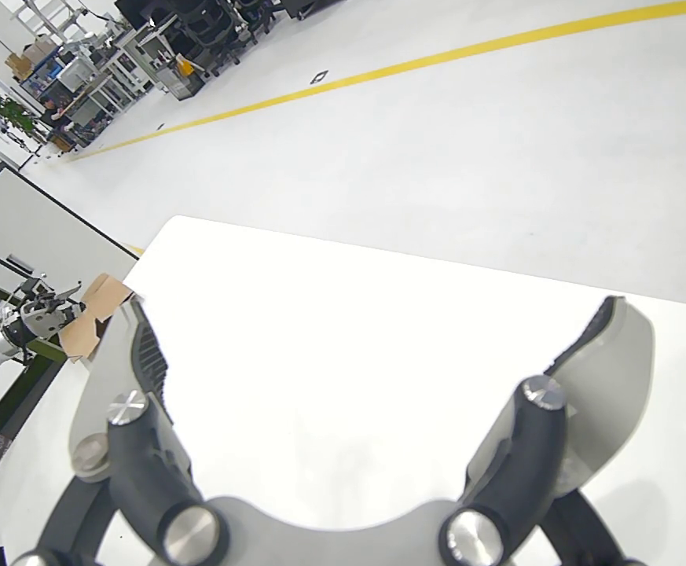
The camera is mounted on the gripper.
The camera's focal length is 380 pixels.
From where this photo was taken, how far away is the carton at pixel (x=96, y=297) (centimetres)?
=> 72.6 cm
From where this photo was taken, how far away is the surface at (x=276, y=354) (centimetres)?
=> 41.7 cm
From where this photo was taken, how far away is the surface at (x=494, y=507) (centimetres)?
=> 6.1 cm
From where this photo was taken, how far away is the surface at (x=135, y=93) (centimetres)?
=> 422.3 cm
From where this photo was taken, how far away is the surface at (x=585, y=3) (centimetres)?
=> 145.1 cm
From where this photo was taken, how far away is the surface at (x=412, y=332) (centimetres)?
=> 33.5 cm
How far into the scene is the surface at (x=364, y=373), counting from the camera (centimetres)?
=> 34.3 cm
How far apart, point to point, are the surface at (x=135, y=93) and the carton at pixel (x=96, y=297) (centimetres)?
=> 458.8 cm
